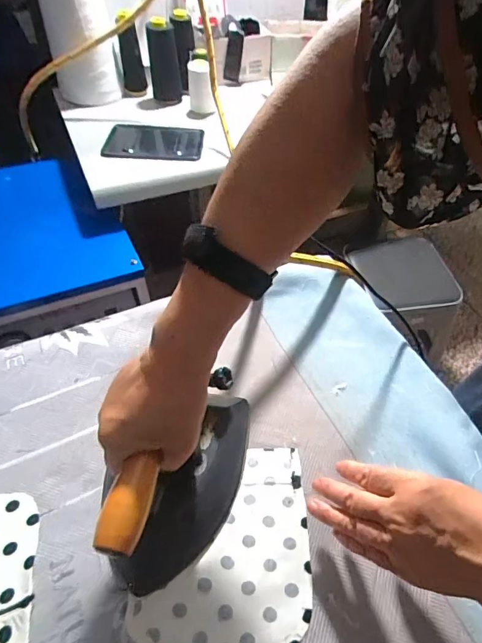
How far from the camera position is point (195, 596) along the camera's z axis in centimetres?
34.1

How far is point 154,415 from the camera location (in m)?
0.30

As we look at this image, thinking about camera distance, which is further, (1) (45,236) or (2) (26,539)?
(1) (45,236)

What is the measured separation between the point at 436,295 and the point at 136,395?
36.45 inches

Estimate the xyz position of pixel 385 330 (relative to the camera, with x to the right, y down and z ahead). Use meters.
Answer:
(0.188, 0.014, 0.517)

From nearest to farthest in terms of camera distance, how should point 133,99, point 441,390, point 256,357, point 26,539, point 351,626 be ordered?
1. point 351,626
2. point 26,539
3. point 441,390
4. point 256,357
5. point 133,99

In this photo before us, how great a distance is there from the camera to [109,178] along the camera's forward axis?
89.8cm

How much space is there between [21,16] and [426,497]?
7.612ft

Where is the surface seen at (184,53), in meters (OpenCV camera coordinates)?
(-0.144, -0.705, 1.152)

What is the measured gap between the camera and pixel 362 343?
510mm

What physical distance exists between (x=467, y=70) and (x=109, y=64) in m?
1.10

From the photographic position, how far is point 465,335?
150.4 cm

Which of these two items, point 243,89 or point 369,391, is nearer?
point 369,391

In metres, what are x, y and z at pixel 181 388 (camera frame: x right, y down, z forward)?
(-0.042, 0.051, 0.304)

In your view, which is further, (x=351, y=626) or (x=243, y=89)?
(x=243, y=89)

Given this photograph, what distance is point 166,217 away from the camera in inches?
39.58

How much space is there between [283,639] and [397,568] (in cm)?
11.8

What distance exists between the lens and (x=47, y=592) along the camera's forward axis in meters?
0.35

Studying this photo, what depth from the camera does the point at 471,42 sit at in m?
0.19

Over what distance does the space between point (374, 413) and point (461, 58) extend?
0.34 meters

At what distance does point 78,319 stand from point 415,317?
797 mm

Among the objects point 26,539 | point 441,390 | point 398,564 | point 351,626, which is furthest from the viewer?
point 441,390

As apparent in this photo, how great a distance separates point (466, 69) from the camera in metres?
0.20
